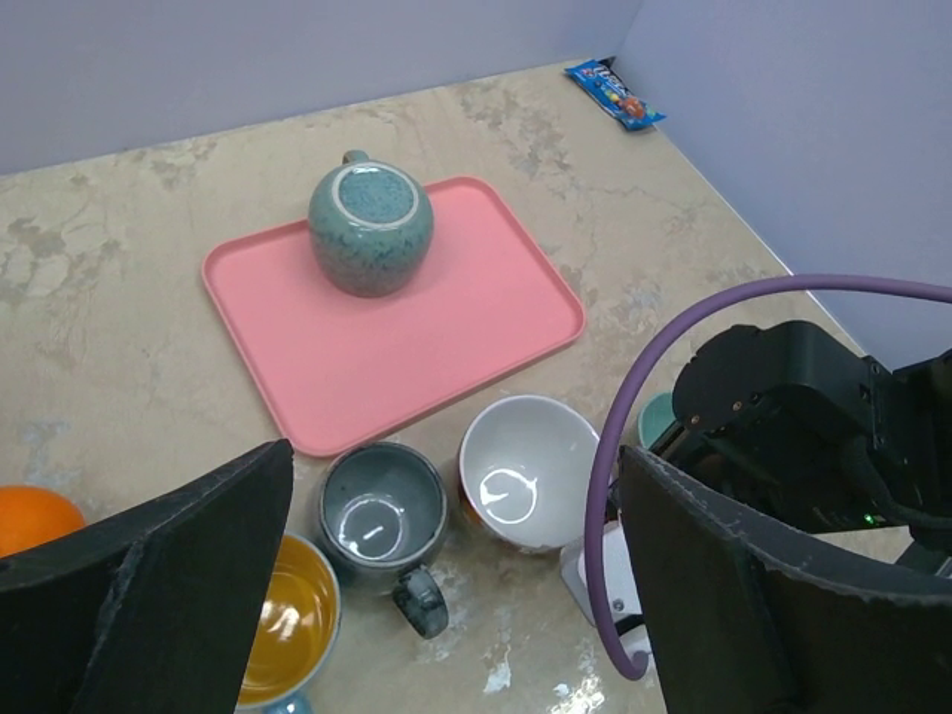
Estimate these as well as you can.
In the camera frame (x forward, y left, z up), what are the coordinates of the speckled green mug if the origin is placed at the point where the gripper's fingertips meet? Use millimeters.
[317, 86, 142]
